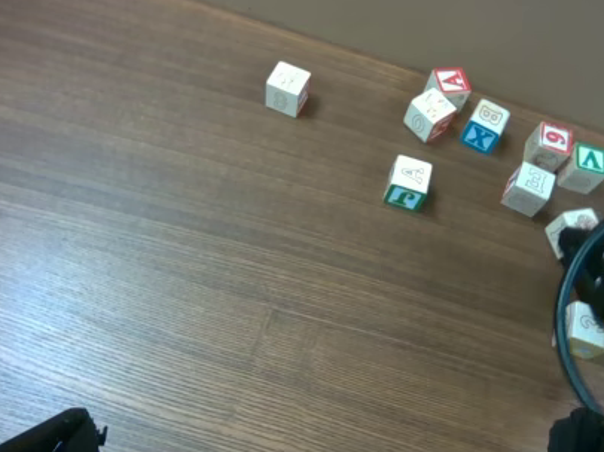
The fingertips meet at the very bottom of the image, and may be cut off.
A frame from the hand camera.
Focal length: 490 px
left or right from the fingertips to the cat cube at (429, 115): right
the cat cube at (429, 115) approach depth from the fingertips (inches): 14.5
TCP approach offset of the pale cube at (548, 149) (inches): 14.0
